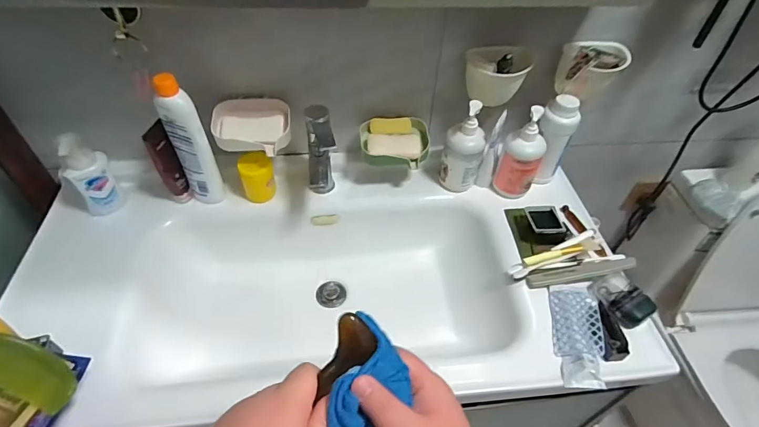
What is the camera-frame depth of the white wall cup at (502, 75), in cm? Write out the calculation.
Edges: (465, 65), (533, 65)
True span across the view ≈ 11.7 cm
Span in the image = 533 - 465 = 68 px
Focal length ≈ 420 px
Depth = focal length * true span / span in the image = 420 * 11.7 / 68 = 72.3 cm
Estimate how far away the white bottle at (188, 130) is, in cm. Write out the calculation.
Edges: (161, 72), (217, 203)
True span across the view ≈ 24.3 cm
Span in the image = sqrt((217 - 161)^2 + (203 - 72)^2) = 142 px
Depth = focal length * true span / span in the image = 420 * 24.3 / 142 = 71.9 cm
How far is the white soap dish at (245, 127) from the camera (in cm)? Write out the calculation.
Edges: (210, 127), (290, 127)
True span across the view ≈ 13.9 cm
Span in the image = 290 - 210 = 80 px
Depth = focal length * true span / span in the image = 420 * 13.9 / 80 = 73.0 cm
